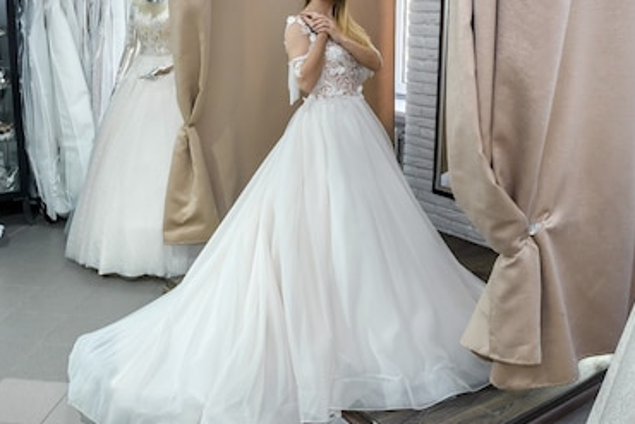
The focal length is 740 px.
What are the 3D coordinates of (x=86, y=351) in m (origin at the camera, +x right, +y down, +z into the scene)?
(-0.88, 0.53, 2.86)

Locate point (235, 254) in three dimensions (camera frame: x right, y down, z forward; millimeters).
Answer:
(-310, 161, 2827)

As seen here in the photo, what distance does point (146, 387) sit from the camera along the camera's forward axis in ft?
8.35

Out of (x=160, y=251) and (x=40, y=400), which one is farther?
(x=160, y=251)

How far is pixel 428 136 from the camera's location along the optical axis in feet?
14.0

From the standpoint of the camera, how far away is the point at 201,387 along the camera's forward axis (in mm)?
2495

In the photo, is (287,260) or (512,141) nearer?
(512,141)

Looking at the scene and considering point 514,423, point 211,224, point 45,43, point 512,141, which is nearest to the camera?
point 512,141

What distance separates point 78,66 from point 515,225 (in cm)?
382

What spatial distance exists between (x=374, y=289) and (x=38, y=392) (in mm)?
1406

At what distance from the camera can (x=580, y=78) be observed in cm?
220

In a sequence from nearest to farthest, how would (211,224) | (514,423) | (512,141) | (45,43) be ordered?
1. (512,141)
2. (514,423)
3. (211,224)
4. (45,43)

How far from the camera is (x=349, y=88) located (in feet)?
10.1

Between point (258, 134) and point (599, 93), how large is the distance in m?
1.94

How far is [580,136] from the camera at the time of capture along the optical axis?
2238 millimetres

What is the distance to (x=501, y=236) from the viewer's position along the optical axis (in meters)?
2.11

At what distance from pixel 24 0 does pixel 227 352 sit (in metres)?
3.48

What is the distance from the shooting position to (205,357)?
8.43ft

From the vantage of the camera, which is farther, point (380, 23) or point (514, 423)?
point (380, 23)

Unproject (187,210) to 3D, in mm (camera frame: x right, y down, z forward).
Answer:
(-637, -10, 3638)

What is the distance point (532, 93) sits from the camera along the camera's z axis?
6.63 ft

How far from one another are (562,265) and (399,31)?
3.34 metres

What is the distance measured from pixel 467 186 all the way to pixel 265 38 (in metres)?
1.89
